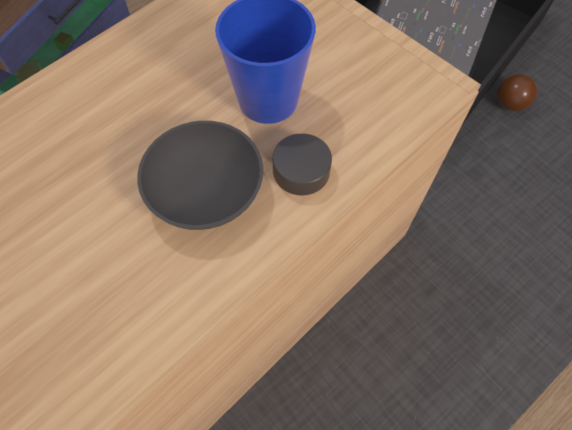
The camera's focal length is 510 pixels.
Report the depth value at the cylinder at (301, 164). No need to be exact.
42 centimetres.
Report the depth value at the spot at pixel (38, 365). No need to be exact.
37 centimetres.
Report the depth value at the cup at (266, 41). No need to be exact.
45 centimetres.
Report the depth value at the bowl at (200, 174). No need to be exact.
44 centimetres.
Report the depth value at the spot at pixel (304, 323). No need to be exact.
65 centimetres.
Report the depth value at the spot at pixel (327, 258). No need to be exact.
49 centimetres.
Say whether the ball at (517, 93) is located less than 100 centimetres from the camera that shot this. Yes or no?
Yes.
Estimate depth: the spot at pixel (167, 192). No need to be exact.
43 centimetres.
